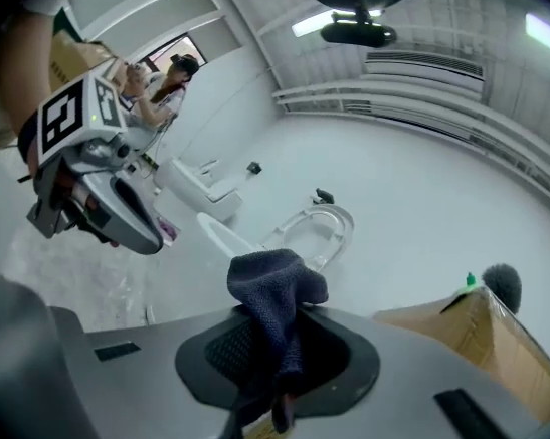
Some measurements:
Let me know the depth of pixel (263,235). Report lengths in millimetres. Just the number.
1316
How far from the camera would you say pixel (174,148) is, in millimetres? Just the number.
2039
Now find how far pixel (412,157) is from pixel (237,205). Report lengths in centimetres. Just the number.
175.6
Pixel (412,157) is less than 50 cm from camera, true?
no
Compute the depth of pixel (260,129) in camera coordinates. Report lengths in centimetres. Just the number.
272.7
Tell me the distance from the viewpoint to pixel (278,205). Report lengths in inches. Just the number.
56.8
